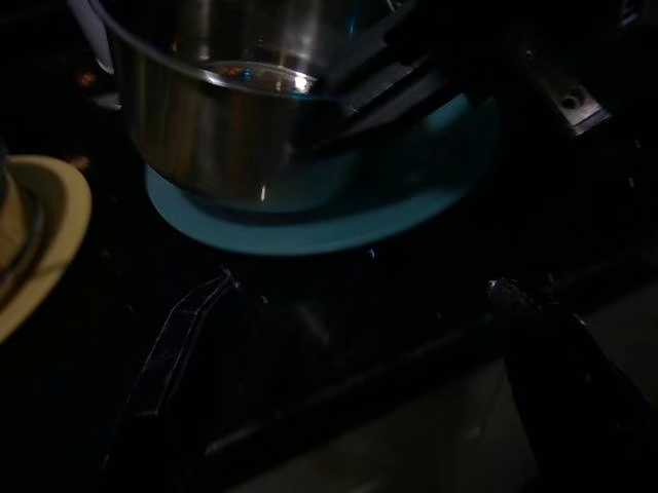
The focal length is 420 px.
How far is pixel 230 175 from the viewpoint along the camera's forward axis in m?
0.182

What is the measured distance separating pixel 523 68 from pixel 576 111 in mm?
22

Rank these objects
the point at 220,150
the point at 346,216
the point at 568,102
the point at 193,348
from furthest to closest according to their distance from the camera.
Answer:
the point at 346,216 > the point at 220,150 > the point at 568,102 > the point at 193,348

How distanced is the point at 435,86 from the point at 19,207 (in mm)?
233

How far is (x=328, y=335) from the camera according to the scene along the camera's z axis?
18.6cm

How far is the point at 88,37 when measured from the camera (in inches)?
15.42

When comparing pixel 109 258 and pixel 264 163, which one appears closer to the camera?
pixel 264 163

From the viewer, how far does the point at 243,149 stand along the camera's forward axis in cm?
17.0

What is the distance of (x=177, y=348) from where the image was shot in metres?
0.075

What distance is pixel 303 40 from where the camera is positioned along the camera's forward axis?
0.897ft

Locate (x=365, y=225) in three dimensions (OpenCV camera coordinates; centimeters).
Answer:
(1.7, -0.7, 20.5)

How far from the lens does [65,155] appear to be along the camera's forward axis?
0.327m

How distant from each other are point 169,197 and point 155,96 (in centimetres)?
7.9

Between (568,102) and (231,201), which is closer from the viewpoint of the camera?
(568,102)

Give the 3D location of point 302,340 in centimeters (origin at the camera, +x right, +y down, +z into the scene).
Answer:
(-1.3, 4.4, 18.6)

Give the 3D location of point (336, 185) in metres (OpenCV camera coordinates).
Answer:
(0.003, -0.027, 0.208)

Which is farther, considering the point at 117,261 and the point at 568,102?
the point at 117,261

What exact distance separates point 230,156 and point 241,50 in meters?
0.135

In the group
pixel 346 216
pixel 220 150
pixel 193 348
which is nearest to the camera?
pixel 193 348

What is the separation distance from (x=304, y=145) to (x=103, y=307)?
13.4 cm

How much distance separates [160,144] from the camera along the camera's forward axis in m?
0.184

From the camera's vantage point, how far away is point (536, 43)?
5.34 inches

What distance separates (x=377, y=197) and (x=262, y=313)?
0.083 metres
